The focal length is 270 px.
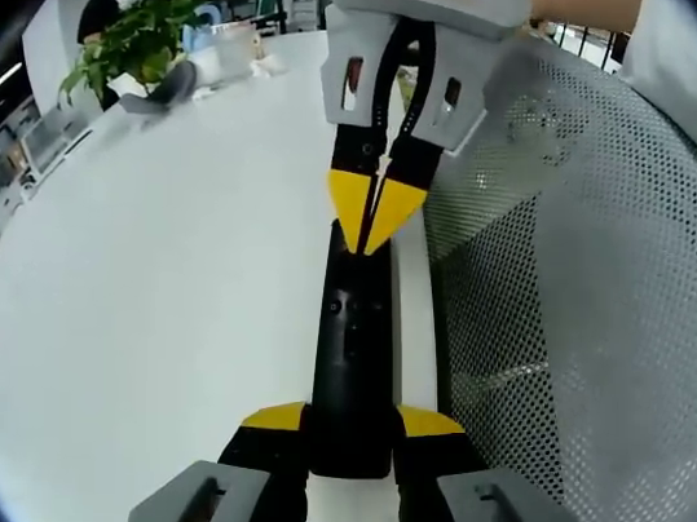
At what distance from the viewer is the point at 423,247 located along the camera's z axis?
180 millimetres

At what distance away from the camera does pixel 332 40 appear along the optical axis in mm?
99

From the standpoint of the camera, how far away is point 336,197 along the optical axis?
0.139 metres

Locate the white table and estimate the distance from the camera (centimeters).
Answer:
[160, 297], 16.5 centimeters

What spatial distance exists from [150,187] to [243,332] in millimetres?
231

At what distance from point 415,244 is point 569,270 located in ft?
0.342

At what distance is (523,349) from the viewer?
135mm

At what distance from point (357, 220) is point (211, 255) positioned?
4.54 inches

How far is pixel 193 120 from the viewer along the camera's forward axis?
0.352m

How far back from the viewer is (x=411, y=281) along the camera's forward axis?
0.166 metres

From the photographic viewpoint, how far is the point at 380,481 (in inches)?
4.02

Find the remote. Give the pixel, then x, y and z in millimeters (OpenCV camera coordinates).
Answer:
(351, 336), at (1, 39, 138)

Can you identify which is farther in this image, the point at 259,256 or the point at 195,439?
the point at 259,256

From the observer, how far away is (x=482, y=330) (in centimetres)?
16.0

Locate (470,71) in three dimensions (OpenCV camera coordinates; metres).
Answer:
(0.056, -0.089, 0.096)

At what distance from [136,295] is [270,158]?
18.0 cm

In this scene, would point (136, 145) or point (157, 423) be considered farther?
point (136, 145)

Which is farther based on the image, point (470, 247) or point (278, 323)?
point (470, 247)

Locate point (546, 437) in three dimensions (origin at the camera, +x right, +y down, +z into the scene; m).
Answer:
(0.111, 0.099, 0.099)
